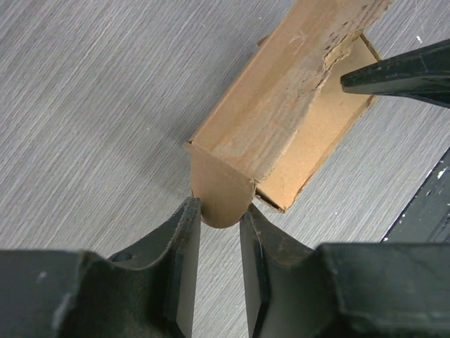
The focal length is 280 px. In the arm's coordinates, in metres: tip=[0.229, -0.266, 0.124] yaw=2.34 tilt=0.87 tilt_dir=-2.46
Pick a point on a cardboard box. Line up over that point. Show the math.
Cardboard box: pixel (255, 141)
Where the gripper would land: (219, 204)
Gap right in the picture ≈ 0.016 m
Gap up in the picture ≈ 0.032 m
Picture right, in the arm's axes = (cos(yaw), sin(yaw)) = (cos(2.34), sin(2.34)) = (-0.696, 0.718)
Picture up, in the arm's axes = (-sin(yaw), cos(yaw)) = (-0.718, -0.696)
Move = gap right * picture right + gap up * picture up = 0.016 * (-0.696, 0.718) + 0.032 * (-0.718, -0.696) = (-0.034, -0.011) m
Goal = tip + move = (0.229, -0.266) + (-0.034, -0.011) = (0.195, -0.277) m
Length of the move = sqrt((-0.034)^2 + (-0.011)^2) = 0.036 m
Lined up before moving (within 0.02 m)? 0.036 >= 0.02, so no
